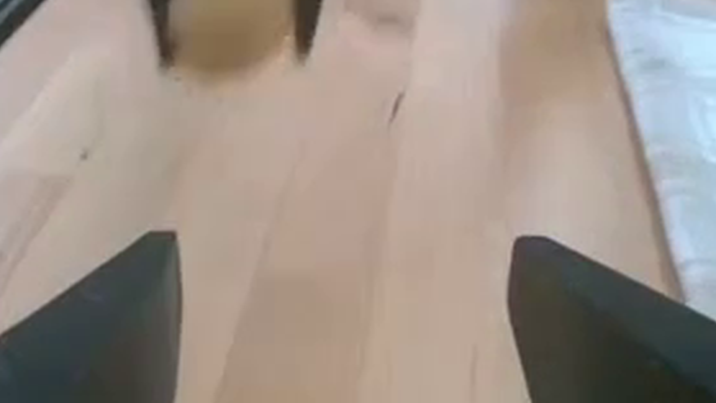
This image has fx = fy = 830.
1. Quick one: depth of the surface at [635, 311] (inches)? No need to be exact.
about 3 inches
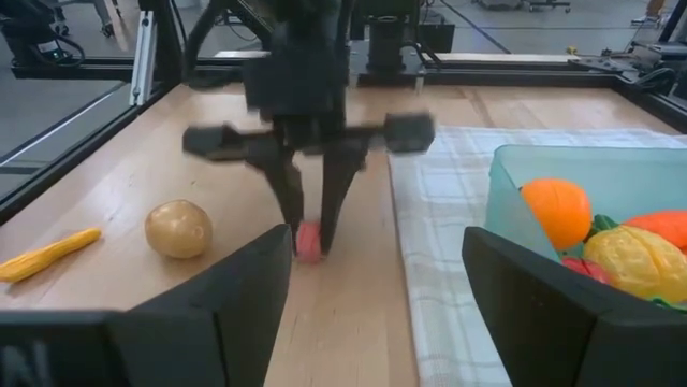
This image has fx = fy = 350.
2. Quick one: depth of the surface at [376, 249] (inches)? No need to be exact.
about 11 inches
